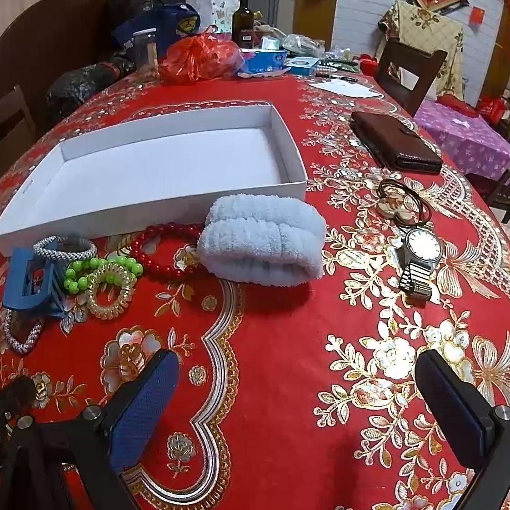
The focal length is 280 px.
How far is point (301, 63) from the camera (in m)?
0.65
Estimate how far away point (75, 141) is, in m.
0.29
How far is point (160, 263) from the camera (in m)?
0.20
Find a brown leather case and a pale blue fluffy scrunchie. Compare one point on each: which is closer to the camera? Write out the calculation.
Brown leather case: pixel (397, 147), depth ≈ 31.8 cm
Pale blue fluffy scrunchie: pixel (261, 239), depth ≈ 15.8 cm
Comparison: 15.8 < 31.8
Closer to the camera: pale blue fluffy scrunchie
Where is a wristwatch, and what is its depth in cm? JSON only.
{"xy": [422, 247], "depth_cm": 21.1}
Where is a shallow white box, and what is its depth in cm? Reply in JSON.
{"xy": [132, 176], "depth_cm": 26.9}
